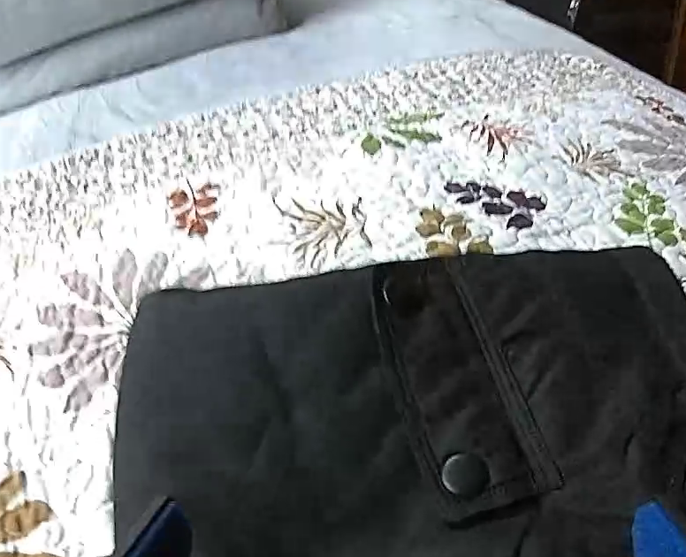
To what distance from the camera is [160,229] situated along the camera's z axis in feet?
1.587

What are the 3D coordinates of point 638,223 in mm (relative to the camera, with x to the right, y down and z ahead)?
(245, -53, 412)

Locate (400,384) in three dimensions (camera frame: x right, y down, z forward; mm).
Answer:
(26, 47, 242)

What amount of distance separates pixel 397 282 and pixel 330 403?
0.243ft

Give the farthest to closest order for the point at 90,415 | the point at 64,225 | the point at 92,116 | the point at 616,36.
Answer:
the point at 616,36
the point at 92,116
the point at 64,225
the point at 90,415

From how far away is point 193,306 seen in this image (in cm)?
27.9

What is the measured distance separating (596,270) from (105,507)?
31.6cm

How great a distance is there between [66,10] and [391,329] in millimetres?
839

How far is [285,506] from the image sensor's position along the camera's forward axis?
0.669ft

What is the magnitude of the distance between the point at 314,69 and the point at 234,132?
213 mm

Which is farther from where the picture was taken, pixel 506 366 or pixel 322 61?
pixel 322 61

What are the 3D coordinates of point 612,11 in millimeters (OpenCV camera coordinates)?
(699, -764, 1250)

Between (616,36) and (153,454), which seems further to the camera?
(616,36)

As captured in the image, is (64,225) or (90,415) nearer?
(90,415)

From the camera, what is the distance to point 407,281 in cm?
27.7

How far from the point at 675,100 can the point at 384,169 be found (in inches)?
19.23

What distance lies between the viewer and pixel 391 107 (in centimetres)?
62.4

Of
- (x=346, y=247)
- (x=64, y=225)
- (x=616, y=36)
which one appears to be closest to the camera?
(x=346, y=247)

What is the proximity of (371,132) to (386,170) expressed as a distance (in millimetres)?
91

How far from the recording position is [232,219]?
47.6cm

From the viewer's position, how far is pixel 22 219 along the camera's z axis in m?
0.535

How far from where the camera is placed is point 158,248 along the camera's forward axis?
18.04 inches

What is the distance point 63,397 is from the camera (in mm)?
340
